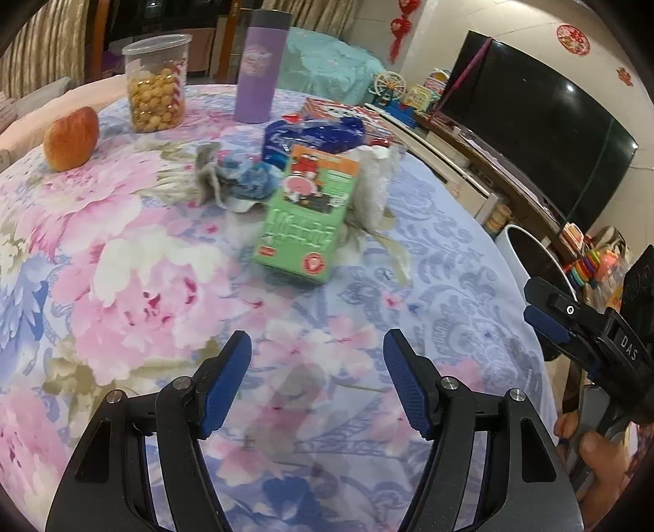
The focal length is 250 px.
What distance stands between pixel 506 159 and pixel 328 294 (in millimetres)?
1475

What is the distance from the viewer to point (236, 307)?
150 millimetres

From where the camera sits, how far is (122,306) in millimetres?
126

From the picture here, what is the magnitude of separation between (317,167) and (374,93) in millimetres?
1889

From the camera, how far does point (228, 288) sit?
6.18 inches

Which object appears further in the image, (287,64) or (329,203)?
(287,64)

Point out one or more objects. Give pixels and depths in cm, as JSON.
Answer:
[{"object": "flowered tablecloth", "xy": [123, 287], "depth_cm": 13.4}, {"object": "green printed carton", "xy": [305, 213], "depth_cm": 15.5}]

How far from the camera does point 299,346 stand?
14.5cm

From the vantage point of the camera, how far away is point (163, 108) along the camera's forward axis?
0.26 metres

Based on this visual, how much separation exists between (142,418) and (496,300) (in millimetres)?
293

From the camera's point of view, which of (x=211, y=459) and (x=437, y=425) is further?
(x=211, y=459)

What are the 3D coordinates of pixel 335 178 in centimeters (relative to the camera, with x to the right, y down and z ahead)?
(1.4, -5.9, 15.7)

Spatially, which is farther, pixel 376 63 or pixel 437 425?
pixel 376 63

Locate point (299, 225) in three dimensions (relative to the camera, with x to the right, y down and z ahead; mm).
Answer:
(-9, -27, 154)

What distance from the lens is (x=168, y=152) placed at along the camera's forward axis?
0.24m

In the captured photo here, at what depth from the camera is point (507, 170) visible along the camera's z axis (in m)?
1.00

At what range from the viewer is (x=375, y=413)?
126 millimetres

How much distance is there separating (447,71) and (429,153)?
0.80 metres
